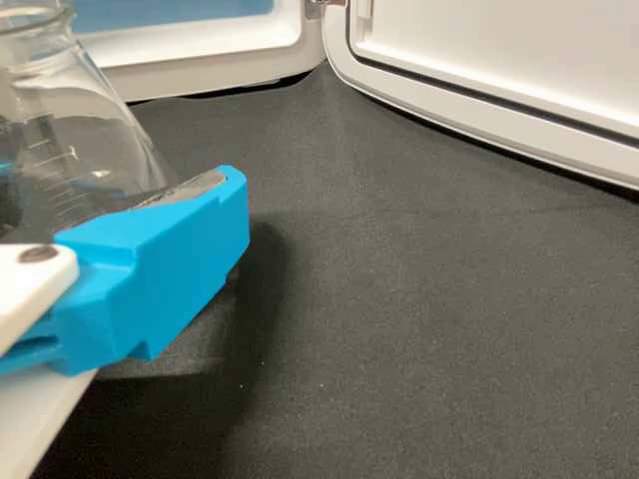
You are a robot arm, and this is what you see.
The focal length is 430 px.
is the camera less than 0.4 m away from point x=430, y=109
yes

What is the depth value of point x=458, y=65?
Its depth is about 0.251 m.

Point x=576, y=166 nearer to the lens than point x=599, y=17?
no

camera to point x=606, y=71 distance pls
Around 0.197 m.

